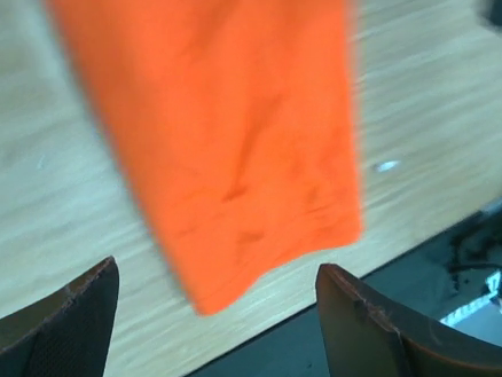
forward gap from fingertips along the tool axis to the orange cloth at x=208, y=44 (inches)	6.5
